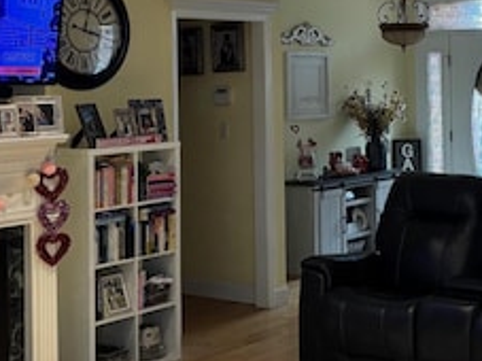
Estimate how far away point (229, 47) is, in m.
6.869
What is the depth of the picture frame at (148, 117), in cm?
546.9
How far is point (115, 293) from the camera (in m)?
5.109
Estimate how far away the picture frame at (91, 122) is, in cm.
512.1
